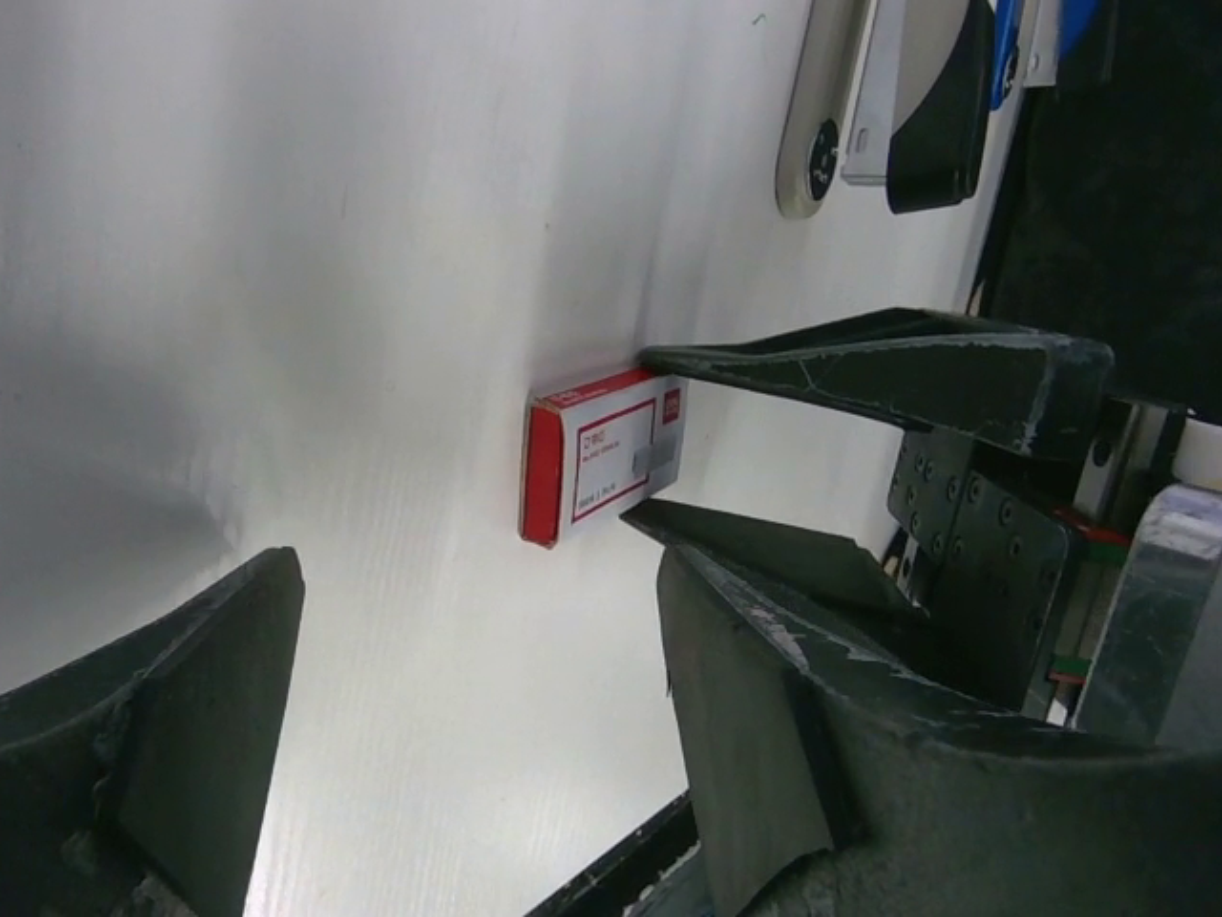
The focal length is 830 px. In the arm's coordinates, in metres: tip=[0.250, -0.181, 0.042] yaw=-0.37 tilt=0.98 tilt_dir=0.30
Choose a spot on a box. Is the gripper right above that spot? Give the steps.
Box: pixel (602, 449)
Going straight down, the gripper lands at: (347, 514)
Gap right in the picture: about 0.079 m
Gap up in the picture: about -0.005 m, ignoring height (the point only appears above the landing spot because of the viewpoint)
Picture right, in the arm's axes = (cos(yaw), sin(yaw)) = (cos(-0.37), sin(-0.37)) = (0.932, -0.362)
Picture up, in the arm's axes = (-sin(yaw), cos(yaw)) = (0.362, 0.932)
Move = gap right * picture right + gap up * picture up = 0.079 * (0.932, -0.362) + (-0.005) * (0.362, 0.932) = (0.072, -0.033) m
Goal = tip + move = (0.250, -0.181) + (0.072, -0.033) = (0.322, -0.214) m
Distance to move = sqrt(0.072^2 + (-0.033)^2) = 0.079 m
Lined up (within 0.02 m)? 0.079 >= 0.02, so no
